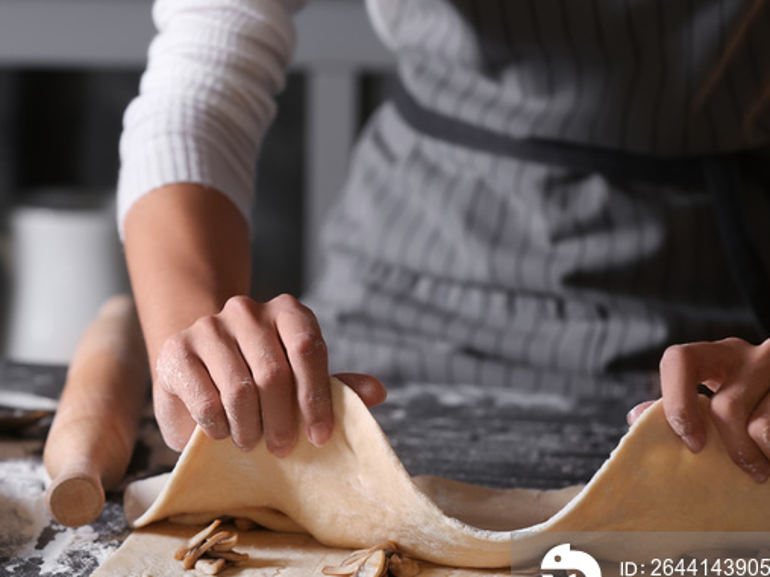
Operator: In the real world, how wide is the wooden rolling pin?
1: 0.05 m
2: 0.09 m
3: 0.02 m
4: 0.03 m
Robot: 1
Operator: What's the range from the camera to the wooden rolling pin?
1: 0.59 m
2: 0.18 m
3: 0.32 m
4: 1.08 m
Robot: 4
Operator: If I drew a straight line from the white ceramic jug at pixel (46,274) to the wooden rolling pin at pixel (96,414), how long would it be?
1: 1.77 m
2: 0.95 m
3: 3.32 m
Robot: 2
